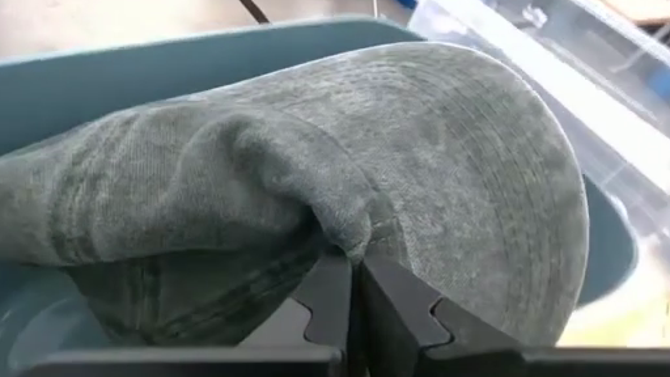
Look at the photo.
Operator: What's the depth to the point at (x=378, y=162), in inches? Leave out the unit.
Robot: 4.6
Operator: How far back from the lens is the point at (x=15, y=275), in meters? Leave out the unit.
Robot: 0.191
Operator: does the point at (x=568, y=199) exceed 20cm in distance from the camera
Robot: no
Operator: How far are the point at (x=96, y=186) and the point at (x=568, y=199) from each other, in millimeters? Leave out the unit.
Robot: 143
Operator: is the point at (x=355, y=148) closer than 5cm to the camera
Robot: no
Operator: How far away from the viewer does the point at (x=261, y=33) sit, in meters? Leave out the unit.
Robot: 0.211
